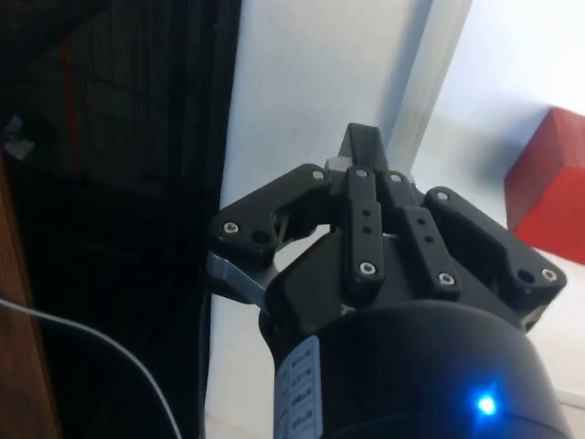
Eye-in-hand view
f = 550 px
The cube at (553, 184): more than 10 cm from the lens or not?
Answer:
yes
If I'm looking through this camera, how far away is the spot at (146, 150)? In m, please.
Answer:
1.384 m
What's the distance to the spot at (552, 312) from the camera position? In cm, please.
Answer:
39.1 cm
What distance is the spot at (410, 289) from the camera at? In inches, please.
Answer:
5.5 in
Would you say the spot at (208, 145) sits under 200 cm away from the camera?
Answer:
yes
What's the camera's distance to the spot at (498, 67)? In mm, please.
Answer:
278 mm
